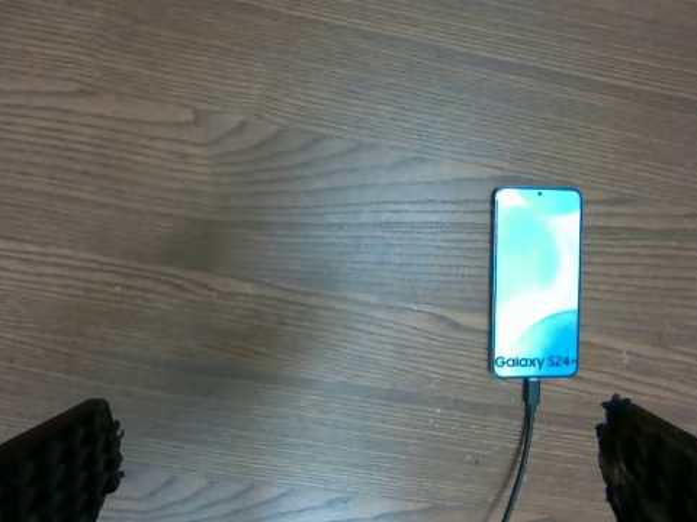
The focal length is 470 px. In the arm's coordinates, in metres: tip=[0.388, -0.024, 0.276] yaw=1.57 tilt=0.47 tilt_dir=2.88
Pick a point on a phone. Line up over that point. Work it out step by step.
Phone: pixel (536, 210)
Going straight down, the gripper lands at: (300, 301)
Error right in the image ≈ 0.191 m
Error up in the image ≈ 0.075 m
Image right, in the arm's axes = (cos(yaw), sin(yaw)) = (cos(1.57), sin(1.57)) = (0.001, 1.000)
Image up, in the arm's axes = (-sin(yaw), cos(yaw)) = (-1.000, 0.001)
Move = error right · image right + error up · image up = 0.191 · (0.001, 1.000) + 0.075 · (-1.000, 0.001) = (-0.075, 0.191) m
Goal = tip + move = (0.388, -0.024) + (-0.075, 0.191) = (0.313, 0.167) m
Distance to move = √((-0.075)² + 0.191²) = 0.205 m
Lined up before moving (within 0.02 m)? 0.205 ≥ 0.02, so no
